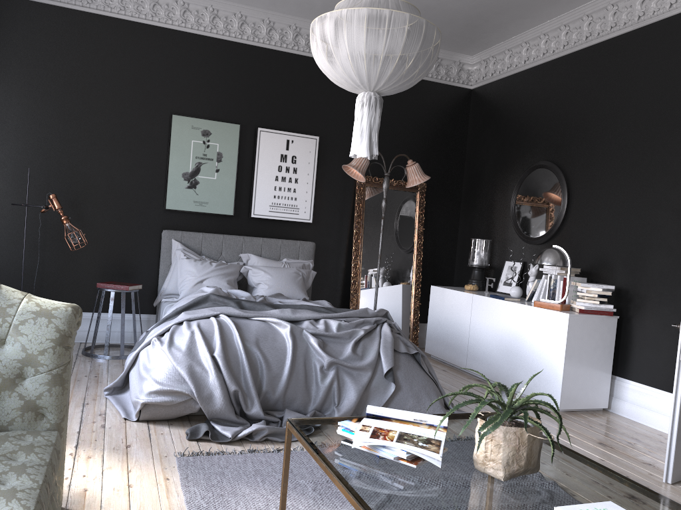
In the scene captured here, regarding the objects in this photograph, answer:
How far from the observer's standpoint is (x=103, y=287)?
588 cm

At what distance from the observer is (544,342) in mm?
5353

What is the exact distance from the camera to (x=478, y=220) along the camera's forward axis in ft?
24.9

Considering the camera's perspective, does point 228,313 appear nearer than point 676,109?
Yes

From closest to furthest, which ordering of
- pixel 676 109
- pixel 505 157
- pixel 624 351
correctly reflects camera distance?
pixel 676 109, pixel 624 351, pixel 505 157

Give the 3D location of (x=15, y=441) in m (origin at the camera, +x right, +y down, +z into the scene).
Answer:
(-1.28, 0.69, 2.33)

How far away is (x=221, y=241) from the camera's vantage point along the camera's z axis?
265 inches

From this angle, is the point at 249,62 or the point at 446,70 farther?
the point at 446,70

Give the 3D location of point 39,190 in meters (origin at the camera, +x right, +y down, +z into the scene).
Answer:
(-3.16, -0.80, 6.19)

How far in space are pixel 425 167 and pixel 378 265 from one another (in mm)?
1713

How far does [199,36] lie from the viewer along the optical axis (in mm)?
6644

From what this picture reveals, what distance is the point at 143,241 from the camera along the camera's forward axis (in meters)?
6.59

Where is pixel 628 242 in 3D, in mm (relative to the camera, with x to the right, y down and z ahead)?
(2622, -225, 5362)

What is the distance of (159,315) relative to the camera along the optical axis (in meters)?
6.30

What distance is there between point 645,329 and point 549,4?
3.35 metres

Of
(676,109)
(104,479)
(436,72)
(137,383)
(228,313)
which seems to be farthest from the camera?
(436,72)

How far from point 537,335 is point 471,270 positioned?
90.5 inches

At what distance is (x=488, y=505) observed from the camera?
6.05 feet

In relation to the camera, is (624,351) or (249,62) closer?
(624,351)

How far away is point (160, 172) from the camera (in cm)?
660

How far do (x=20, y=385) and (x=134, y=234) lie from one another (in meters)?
4.19

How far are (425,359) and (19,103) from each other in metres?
4.84

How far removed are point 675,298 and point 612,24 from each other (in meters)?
2.69
